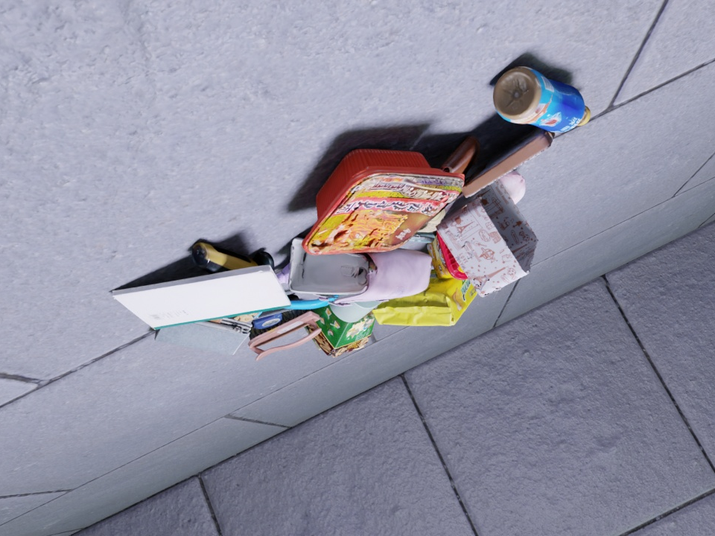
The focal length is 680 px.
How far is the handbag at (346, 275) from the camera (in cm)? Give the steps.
Opposite edges: (283, 269), (429, 283)
Real span parallel to the image plane ≈ 22.5 cm
Apparent span = √((429 - 283)² + (283 - 269)²) = 147 px
Depth = focal length · real span / apparent span = 680 · 22.5 / 147 = 104.1 cm
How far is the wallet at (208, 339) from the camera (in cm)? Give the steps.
Opposite edges: (157, 330), (241, 345)
Real span parallel to the image plane ≈ 13.4 cm
Apparent span = √((241 - 157)² + (345 - 330)²) = 85 px
Depth = focal length · real span / apparent span = 680 · 13.4 / 85 = 107.2 cm
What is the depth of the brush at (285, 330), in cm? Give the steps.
Opposite edges: (250, 349), (319, 316)
Real span parallel to the image plane ≈ 14.8 cm
Apparent span = √((319 - 250)² + (349 - 316)²) = 76 px
Depth = focal length · real span / apparent span = 680 · 14.8 / 76 = 132.4 cm
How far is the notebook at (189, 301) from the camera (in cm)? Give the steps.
Opposite edges: (128, 310), (280, 284)
Real span parallel to the image plane ≈ 21.4 cm
Apparent span = √((280 - 128)² + (310 - 284)²) = 154 px
Depth = focal length · real span / apparent span = 680 · 21.4 / 154 = 94.5 cm
